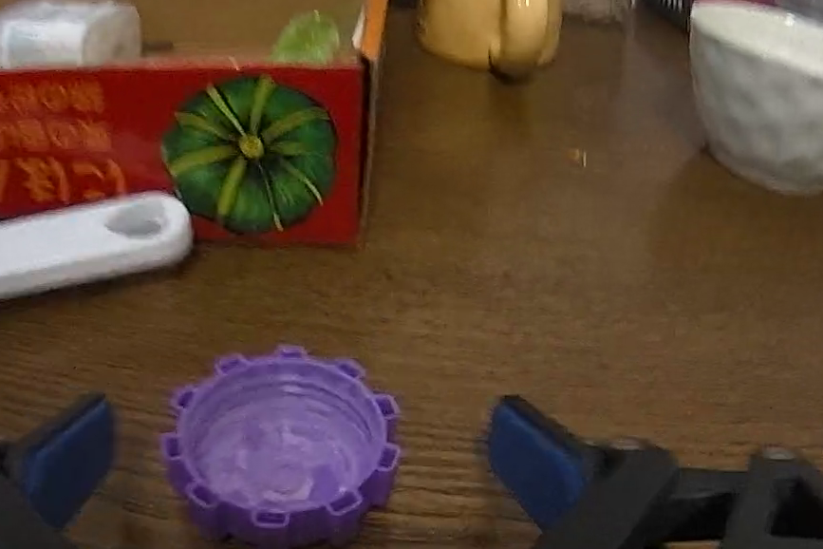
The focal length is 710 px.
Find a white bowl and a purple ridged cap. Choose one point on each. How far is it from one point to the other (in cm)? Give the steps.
White bowl: pixel (781, 113), depth ≈ 25.5 cm
Purple ridged cap: pixel (281, 451), depth ≈ 13.3 cm
Offset in the image plane ≈ 23.3 cm
Depth offset = 25.5 - 13.3 = 12.2 cm
Distance = √(offset in the image plane² + depth offset²) = √(23.3² + 12.2²) = 26.3 cm
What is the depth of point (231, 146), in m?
0.230
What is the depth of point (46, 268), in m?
0.214
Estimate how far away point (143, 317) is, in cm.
22.1
